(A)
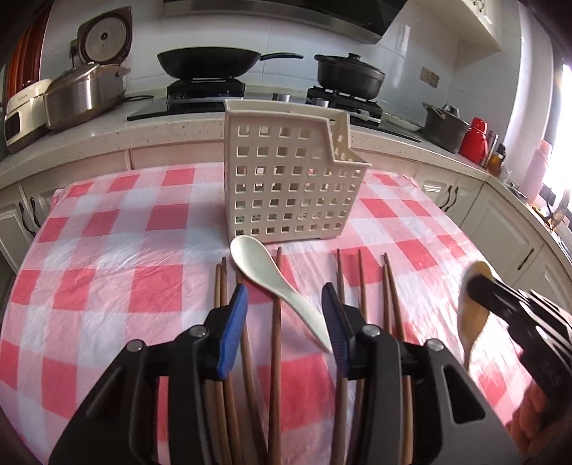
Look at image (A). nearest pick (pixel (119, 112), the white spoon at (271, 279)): the white spoon at (271, 279)
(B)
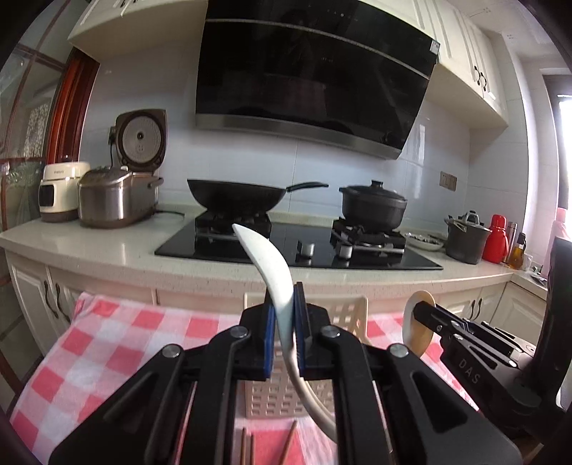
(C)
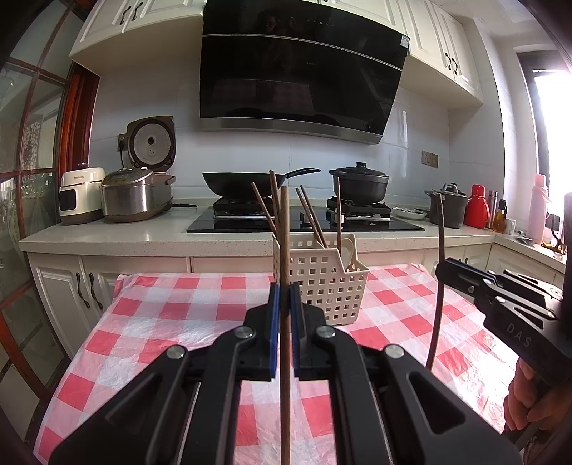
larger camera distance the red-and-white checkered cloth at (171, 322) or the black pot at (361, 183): the black pot
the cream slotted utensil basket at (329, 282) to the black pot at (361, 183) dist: 0.561 m
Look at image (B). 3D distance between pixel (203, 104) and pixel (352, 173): 0.724 m
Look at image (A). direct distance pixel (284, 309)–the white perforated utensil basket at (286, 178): 0.122 m
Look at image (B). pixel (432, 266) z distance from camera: 0.563 m
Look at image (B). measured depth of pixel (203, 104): 0.693 m
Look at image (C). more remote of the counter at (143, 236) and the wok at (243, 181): the wok
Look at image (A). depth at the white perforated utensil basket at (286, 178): 0.201 m
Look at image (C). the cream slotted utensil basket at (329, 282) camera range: 0.326 m
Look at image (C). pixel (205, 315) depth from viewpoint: 0.370 m
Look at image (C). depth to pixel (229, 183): 0.684 m
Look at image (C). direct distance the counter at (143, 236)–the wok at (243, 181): 0.349 m
